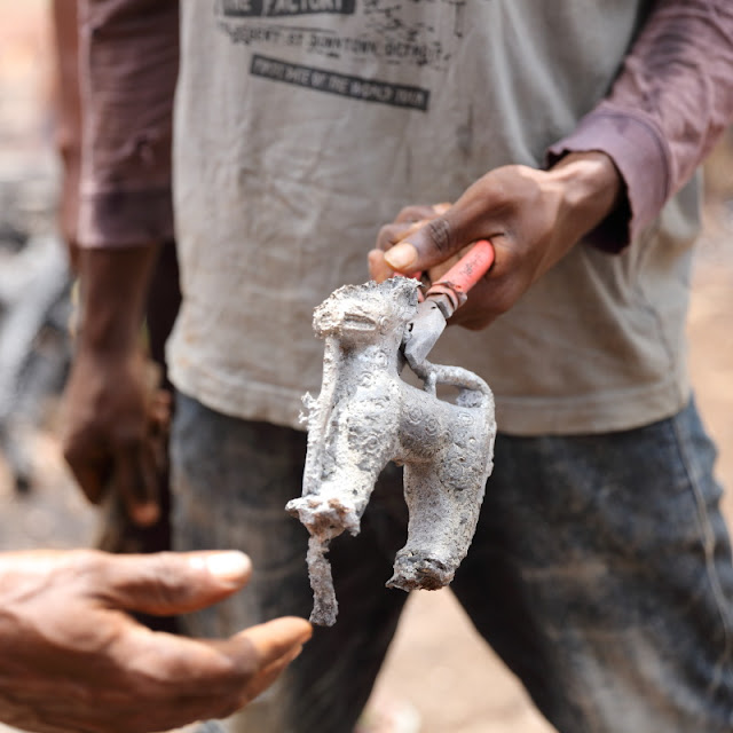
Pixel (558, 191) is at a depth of 101.5 centimeters.
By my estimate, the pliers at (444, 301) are 92.6 centimeters from the camera.
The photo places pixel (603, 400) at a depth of 114.0 centimeters.
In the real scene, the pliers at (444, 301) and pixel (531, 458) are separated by 25.6 centimeters, point to point.
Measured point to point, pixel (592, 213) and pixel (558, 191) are 4.6 centimeters apart.
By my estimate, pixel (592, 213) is 105.1 centimeters from the camera.
